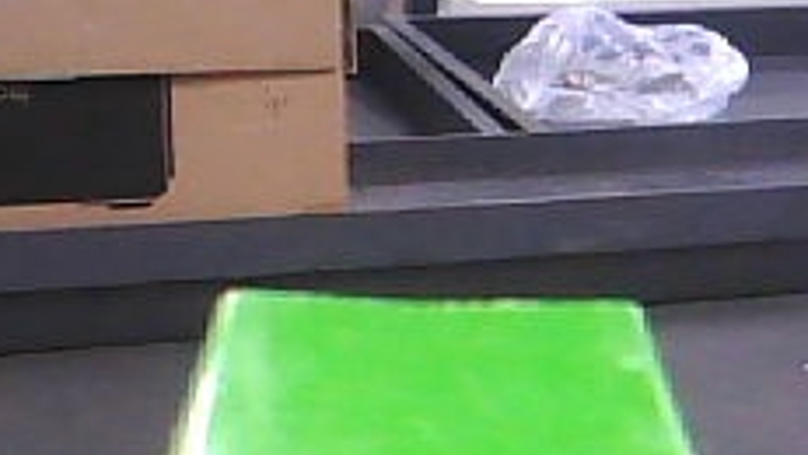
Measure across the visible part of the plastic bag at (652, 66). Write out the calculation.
Real span ≈ 26.5 cm
Edge pixels: (498, 66), (746, 66)
Apparent span = 746 − 498 = 248 px
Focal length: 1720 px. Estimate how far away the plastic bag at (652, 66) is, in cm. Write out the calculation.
Depth = focal length × real span / apparent span = 1720 × 26.5 / 248 = 183.8 cm
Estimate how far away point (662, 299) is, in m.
1.09
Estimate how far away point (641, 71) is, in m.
1.81
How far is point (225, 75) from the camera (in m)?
1.00
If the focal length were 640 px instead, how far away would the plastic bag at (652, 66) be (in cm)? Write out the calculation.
Depth = focal length × real span / apparent span = 640 × 26.5 / 248 = 68.4 cm
